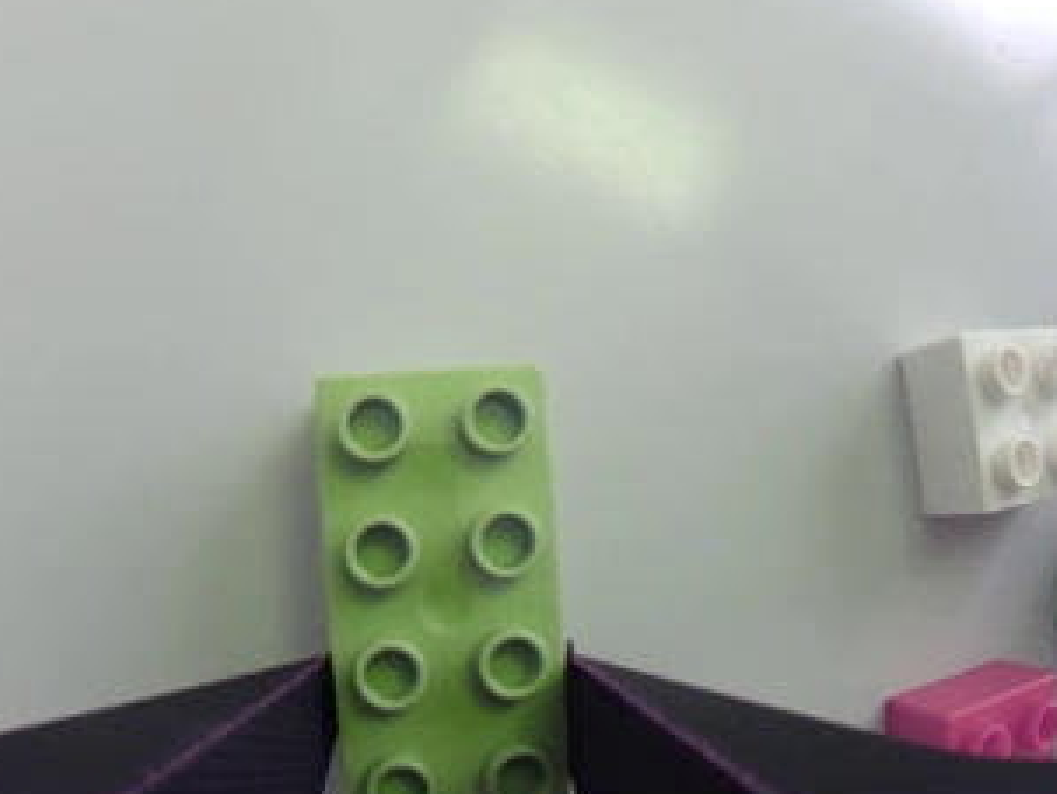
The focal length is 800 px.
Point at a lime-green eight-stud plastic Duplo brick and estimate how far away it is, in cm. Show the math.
Pixel: (449, 561)
Edge pixels: (328, 605), (558, 588)
Span in pixels = sqrt((558 - 328)**2 + (605 - 588)**2) = 231 px
True span ~ 3.0 cm
Distance from the camera = focal length * true span / span in pixels = 800 * 3.0 / 231 = 10.4 cm
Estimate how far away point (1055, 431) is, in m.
0.11
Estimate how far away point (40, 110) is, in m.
0.12
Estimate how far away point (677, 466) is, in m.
0.13
